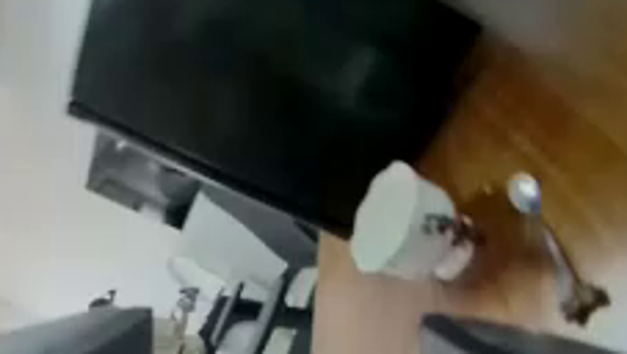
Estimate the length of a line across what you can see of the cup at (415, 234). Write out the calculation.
Real size ≈ 8.9 cm
Endpoints: (406, 281), (426, 180)
Apparent size = √((426 − 406)² + (281 − 180)²) = 103 px
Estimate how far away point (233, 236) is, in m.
2.985
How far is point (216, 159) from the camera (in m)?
0.565
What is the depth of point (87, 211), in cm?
312.0
